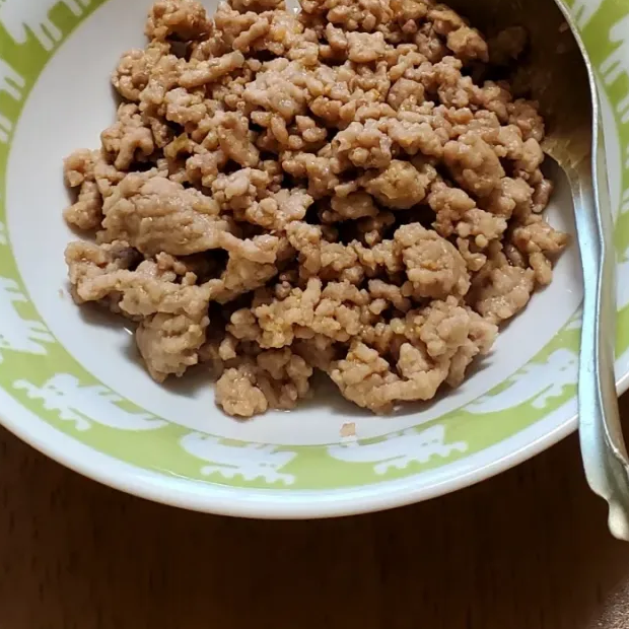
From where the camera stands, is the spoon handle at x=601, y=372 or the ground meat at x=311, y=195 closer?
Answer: the spoon handle
